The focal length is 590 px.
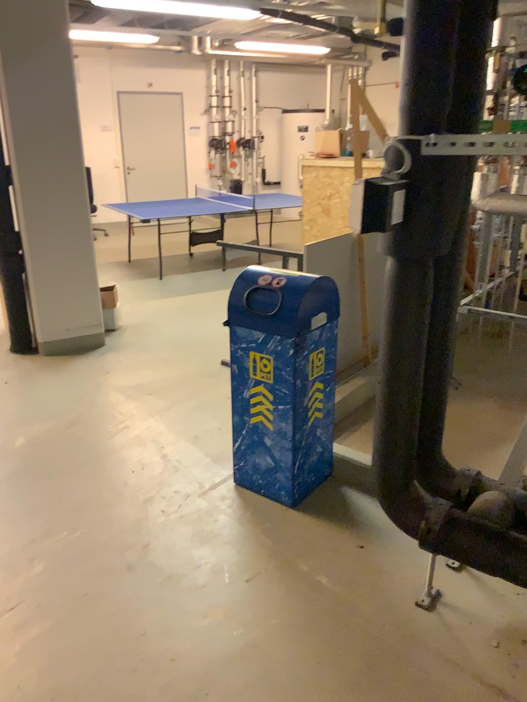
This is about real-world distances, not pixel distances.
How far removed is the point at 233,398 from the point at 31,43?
9.55 ft

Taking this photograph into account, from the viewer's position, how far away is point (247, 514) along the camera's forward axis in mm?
2729

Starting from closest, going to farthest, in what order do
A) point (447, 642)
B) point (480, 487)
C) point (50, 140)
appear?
point (447, 642), point (480, 487), point (50, 140)

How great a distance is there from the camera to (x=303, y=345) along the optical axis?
8.35 ft

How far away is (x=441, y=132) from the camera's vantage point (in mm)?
1827

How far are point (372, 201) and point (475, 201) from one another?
1.94 meters

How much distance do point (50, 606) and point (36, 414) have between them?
1.66 m

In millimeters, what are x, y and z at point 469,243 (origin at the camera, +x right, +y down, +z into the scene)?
(1421, -745, 4066)

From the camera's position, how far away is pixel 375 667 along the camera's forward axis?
195cm

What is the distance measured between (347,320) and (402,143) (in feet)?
8.54

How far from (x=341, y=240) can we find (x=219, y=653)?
2.72 m

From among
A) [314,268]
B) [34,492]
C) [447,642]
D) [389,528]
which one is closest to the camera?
[447,642]

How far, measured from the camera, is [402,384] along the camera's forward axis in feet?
6.50

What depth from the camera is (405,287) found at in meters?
1.88

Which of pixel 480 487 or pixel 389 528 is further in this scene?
pixel 389 528

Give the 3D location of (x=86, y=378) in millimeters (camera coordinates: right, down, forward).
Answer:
(-1245, 197, 4162)

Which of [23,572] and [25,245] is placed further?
[25,245]

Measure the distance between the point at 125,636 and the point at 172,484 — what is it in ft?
3.06

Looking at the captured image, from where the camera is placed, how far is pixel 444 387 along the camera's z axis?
7.27 feet

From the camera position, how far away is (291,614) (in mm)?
2165

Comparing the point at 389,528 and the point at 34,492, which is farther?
the point at 34,492

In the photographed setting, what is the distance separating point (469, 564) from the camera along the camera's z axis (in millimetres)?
2020

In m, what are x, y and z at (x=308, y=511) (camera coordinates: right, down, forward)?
(0.21, 0.75, 2.75)
